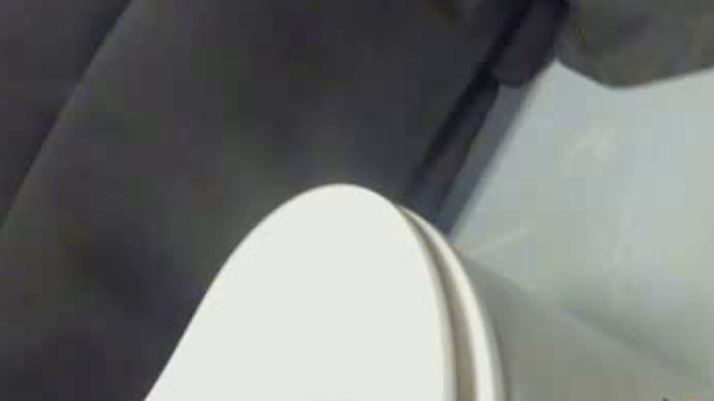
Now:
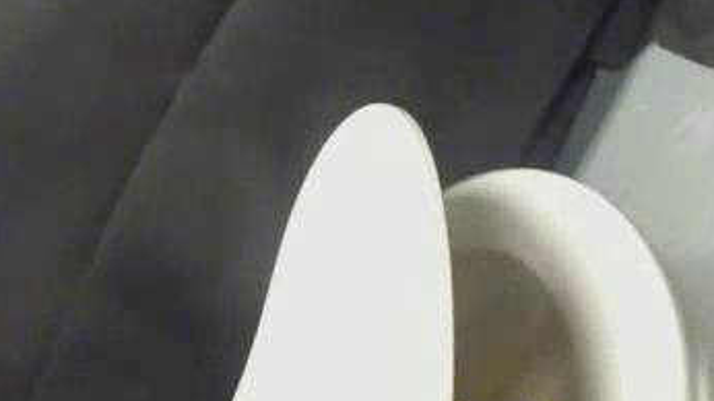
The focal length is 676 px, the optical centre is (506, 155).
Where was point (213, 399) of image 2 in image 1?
out of view
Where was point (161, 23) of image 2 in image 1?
[52, 35]
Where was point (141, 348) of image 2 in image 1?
[35, 363]
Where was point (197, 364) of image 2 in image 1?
[90, 381]
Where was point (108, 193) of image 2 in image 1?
out of view
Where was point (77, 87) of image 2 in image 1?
out of view
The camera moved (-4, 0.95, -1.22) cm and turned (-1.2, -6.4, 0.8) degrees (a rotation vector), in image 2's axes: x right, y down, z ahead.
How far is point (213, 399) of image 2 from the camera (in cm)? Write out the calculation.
Same point in image 1: out of view, so can't triangulate
Depth by eye ≈ 76.9 cm
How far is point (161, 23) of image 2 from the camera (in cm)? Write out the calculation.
Same point in image 1: (52, 35)
Lens distortion: too large to triangulate
Depth by eye ≈ 61.2 cm
